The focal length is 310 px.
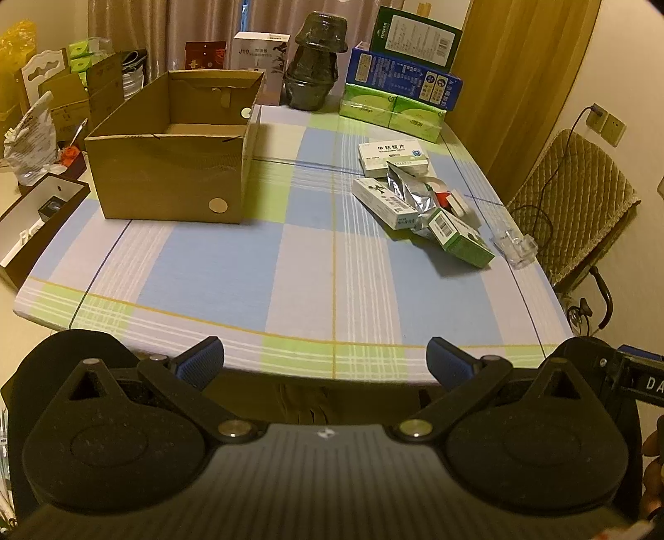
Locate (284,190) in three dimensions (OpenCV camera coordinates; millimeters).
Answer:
(-66, -117, 478)

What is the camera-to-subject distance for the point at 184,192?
35.2 centimetres

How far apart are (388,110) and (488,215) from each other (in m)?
0.363

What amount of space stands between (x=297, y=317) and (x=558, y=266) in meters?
0.897

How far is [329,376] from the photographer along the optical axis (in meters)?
0.284

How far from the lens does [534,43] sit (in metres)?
0.645

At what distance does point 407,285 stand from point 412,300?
0.024 metres

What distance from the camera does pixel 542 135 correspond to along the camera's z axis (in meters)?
0.907

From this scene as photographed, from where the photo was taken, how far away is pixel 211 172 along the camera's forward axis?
1.108ft

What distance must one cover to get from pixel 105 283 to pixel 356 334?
296 millimetres

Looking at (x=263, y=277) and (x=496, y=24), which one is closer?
(x=263, y=277)

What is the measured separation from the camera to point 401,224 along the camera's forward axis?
42.2 centimetres

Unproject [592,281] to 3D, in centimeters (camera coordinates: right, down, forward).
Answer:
(81.6, 5.1, 69.0)

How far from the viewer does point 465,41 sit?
690 millimetres

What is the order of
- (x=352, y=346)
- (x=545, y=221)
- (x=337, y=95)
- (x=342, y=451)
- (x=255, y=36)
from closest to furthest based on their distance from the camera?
(x=342, y=451) < (x=352, y=346) < (x=255, y=36) < (x=337, y=95) < (x=545, y=221)

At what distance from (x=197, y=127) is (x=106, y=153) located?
1.088 feet

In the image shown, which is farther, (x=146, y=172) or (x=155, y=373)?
(x=146, y=172)

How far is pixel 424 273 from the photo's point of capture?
15.92 inches

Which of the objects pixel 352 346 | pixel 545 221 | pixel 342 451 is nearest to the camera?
pixel 342 451

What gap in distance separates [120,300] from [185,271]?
8.5cm

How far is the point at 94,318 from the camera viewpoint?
0.265 metres

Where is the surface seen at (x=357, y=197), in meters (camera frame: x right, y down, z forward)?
(0.050, -0.109, 0.499)
